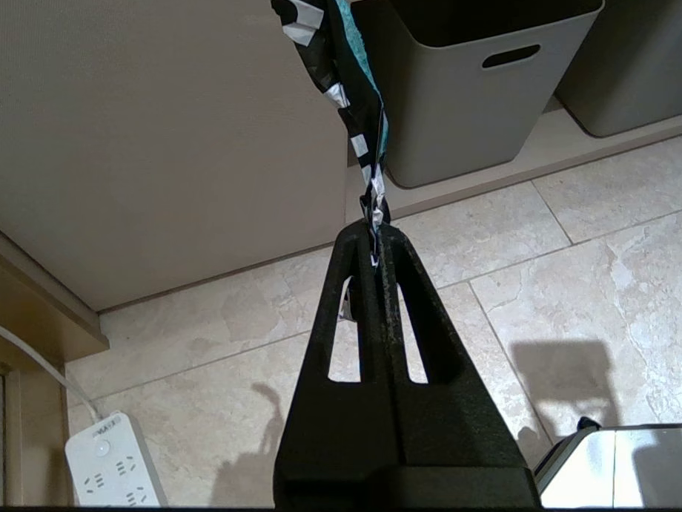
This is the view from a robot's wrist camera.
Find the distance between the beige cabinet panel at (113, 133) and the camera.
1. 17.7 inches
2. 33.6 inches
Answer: 1
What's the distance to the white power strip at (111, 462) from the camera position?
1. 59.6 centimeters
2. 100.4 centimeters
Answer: 1
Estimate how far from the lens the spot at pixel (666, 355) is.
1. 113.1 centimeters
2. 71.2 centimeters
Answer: 2
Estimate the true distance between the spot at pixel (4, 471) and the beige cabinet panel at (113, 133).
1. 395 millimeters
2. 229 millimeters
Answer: 1
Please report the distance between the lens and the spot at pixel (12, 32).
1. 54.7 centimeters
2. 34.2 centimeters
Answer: 2
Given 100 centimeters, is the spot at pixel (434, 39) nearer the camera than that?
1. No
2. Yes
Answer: 2
